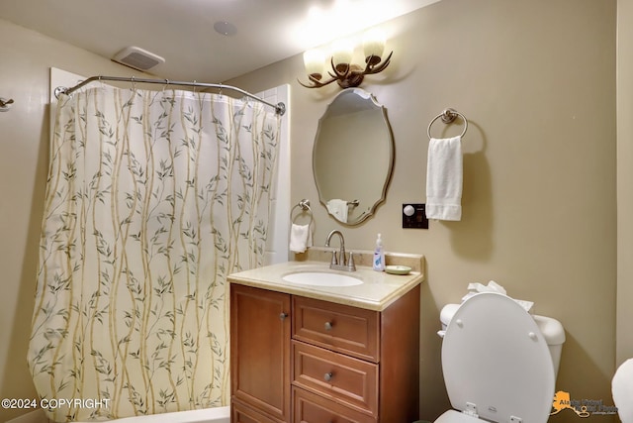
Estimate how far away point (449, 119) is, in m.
1.414
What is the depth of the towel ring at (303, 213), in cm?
192.7
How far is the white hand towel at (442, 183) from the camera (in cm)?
134.9
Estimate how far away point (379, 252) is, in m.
1.556
